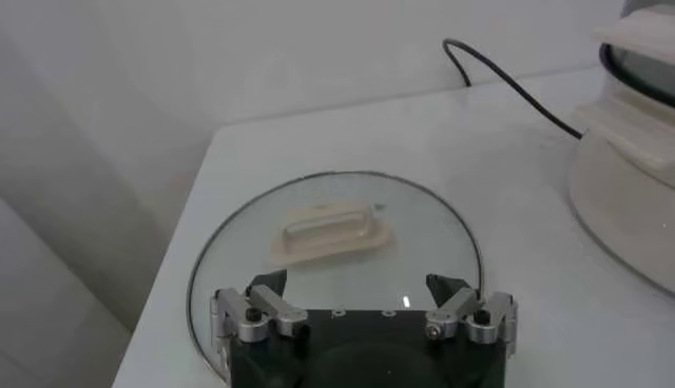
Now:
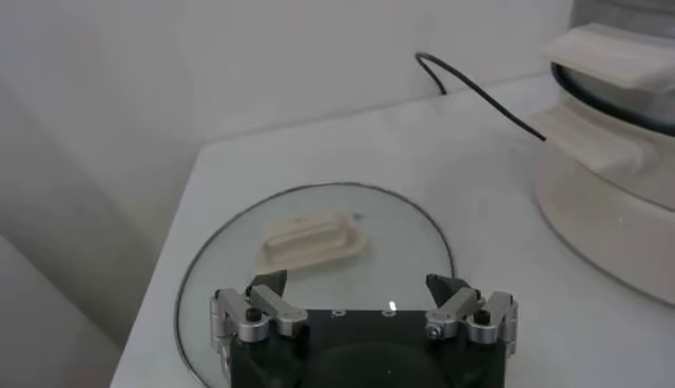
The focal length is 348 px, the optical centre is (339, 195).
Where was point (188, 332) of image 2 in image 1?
[200, 318]
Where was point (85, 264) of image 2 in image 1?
[96, 243]
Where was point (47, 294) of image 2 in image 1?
[58, 271]
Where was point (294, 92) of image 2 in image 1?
[315, 77]
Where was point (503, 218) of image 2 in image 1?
[533, 217]
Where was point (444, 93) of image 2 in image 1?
[468, 84]
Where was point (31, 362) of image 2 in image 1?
[40, 337]
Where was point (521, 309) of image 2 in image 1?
[553, 313]
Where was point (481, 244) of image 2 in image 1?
[510, 242]
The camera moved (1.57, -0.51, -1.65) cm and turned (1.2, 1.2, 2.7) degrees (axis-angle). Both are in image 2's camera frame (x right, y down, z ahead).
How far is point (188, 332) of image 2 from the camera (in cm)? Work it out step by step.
Same point in image 1: (200, 318)
Lens distortion: small
Corrected for the turn = (200, 318) rotated by (-1.2, -1.2, -2.7) degrees = (197, 334)
Parallax in x = 197 - 188 = 9 px, too small to triangulate
Estimated depth ≈ 32.3 cm
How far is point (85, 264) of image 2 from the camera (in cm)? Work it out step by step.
Same point in image 1: (96, 243)
Lens distortion: small
Corrected for the turn = (96, 243) rotated by (-1.2, -1.2, -2.7) degrees = (87, 263)
Parallax in x = 87 - 85 = 2 px, too small to triangulate
Estimated depth ≈ 74.3 cm
